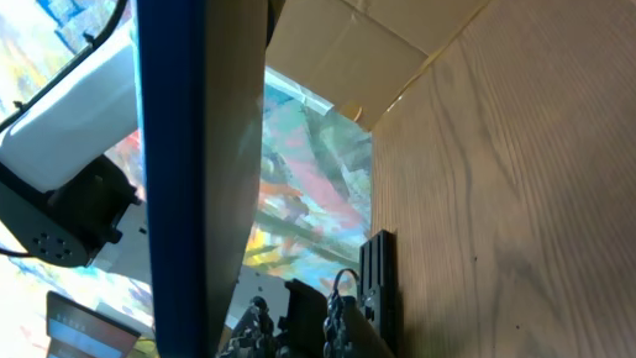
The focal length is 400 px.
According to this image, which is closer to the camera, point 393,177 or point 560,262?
point 560,262

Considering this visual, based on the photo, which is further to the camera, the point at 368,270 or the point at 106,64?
the point at 368,270

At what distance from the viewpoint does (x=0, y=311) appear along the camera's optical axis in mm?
2036

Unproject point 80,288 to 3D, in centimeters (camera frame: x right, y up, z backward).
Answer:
(-103.5, -47.8, -165.6)

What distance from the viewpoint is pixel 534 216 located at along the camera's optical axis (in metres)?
0.420

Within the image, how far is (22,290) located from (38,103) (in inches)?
82.70

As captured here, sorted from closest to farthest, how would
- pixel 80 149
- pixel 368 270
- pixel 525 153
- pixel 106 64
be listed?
pixel 106 64 → pixel 80 149 → pixel 525 153 → pixel 368 270

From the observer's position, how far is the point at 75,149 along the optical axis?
0.275m

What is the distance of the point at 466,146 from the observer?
581mm

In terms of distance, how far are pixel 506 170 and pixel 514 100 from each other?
0.107 meters

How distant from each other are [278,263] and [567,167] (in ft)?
3.533

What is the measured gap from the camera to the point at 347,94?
886mm

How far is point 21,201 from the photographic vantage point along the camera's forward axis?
0.963ft

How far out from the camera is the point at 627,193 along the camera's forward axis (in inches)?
13.71

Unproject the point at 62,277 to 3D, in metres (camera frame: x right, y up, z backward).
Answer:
(-1.120, -0.431, -1.655)

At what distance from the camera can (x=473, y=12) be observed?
746 millimetres

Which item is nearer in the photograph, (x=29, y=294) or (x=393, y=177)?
(x=393, y=177)

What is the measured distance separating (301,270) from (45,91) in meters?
1.188

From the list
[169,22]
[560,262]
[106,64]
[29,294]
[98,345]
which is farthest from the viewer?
[29,294]

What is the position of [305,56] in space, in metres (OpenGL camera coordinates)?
(-0.027, 0.254, -0.836)

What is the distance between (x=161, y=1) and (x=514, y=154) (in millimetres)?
511

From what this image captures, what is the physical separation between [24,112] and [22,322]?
2.491 metres

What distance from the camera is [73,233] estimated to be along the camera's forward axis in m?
0.325
